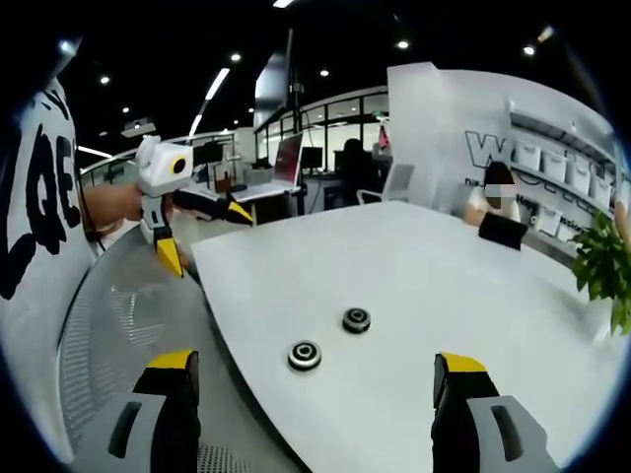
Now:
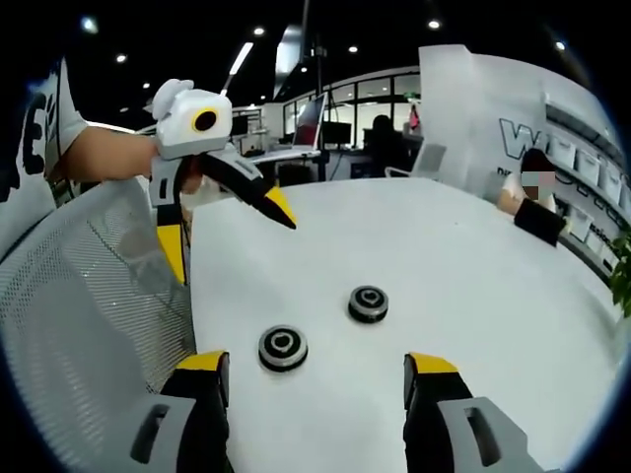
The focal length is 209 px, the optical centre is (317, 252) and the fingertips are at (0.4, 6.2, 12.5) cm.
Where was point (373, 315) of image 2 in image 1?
[360, 327]
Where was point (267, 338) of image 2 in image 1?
[294, 348]
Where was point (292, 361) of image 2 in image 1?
[312, 362]
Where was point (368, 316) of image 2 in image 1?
[357, 328]
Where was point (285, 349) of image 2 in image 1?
[307, 355]
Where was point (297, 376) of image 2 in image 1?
[316, 374]
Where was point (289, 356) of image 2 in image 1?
[310, 359]
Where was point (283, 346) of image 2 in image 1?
[305, 353]
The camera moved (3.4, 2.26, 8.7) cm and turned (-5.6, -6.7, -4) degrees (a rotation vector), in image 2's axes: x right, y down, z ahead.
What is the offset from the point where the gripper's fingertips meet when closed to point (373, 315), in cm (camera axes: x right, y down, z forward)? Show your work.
Same point in image 1: (360, 327)
Lens distortion: small
Without the rotation = (360, 327) rotated by (5.6, 6.7, 4) degrees = (380, 310)
Parallax in x = 380 - 373 = 7 px, too small to triangulate
Depth: about 19.7 cm
Right of the camera: about 5.6 cm
Down from the camera: about 6.3 cm
Offset = (right, down, depth) - fingertips = (5.6, 6.3, 19.7) - (0.4, 6.2, 12.5) = (5.2, 0.1, 7.2) cm
If I closed now, would that point be between the fingertips? no
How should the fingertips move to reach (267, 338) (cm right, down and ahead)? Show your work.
Same point in image 1: (294, 348)
Lens distortion: small
Without the rotation = (294, 348) rotated by (5.6, 6.7, 4) degrees = (313, 323)
Parallax in x = 313 - 267 = 46 px
Pixels from centre = 313 - 317 = -4 px
Depth = (focal length * move right - pixels from centre * move ahead) / parallax = (209 * 3.4 - (-4) * 8.7) / 46 = (710.6 - (-34.8)) / 46 = 745.4 / 46 = 16.2 cm
Right of the camera: about -4.2 cm
Down from the camera: about 7.2 cm
Offset = (right, down, depth) - fingertips = (-4.2, 7.2, 16.2) - (0.4, 6.2, 12.5) = (-4.6, 1.0, 3.7) cm
If I closed now, would that point be between the fingertips? no
